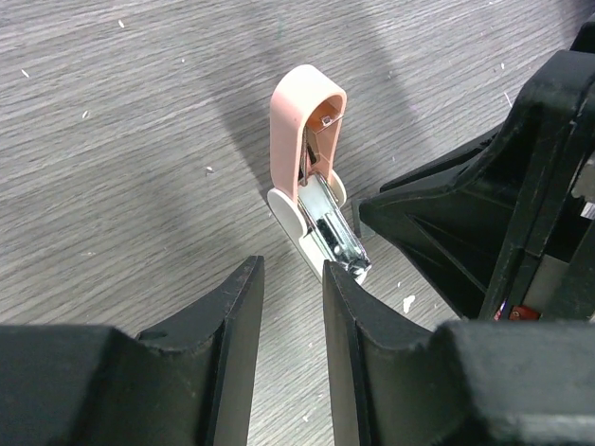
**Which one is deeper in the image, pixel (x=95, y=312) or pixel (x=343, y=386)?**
pixel (x=95, y=312)

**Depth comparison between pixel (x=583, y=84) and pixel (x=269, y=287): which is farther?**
pixel (x=269, y=287)

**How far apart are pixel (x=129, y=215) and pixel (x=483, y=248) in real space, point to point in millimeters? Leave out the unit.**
142

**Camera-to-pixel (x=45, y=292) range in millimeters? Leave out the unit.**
144

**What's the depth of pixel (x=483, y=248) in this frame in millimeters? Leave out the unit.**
139

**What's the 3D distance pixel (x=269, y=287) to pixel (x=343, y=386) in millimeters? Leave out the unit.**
96

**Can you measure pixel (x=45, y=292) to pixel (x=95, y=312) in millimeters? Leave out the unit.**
20

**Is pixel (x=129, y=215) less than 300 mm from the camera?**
yes

